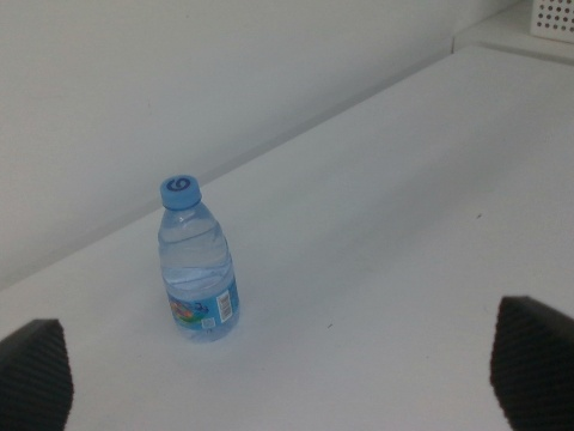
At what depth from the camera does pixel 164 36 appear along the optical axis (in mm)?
652

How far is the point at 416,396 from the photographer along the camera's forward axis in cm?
46.0

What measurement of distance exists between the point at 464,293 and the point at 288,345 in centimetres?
18.1

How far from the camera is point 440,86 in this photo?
2.912 ft

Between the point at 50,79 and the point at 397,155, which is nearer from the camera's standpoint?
the point at 50,79

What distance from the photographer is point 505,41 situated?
1028 millimetres

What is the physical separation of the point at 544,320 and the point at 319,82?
785 millimetres

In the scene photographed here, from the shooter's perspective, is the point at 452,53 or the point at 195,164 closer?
the point at 195,164

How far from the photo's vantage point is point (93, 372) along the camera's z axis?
20.07 inches

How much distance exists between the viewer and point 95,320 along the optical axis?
22.14 inches

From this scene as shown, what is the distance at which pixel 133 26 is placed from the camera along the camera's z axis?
0.622 meters

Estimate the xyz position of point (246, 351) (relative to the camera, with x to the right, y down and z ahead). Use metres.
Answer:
(-0.038, 0.129, 0.514)

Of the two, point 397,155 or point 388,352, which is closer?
point 388,352

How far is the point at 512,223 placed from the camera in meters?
0.616

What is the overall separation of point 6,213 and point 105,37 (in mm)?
234

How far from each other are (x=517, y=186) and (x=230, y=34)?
40.7 centimetres

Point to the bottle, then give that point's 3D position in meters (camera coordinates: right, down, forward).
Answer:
(195, 263), at (-0.078, 0.041, 0.456)

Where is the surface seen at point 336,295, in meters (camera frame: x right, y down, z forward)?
(0.051, 0.082, 0.558)
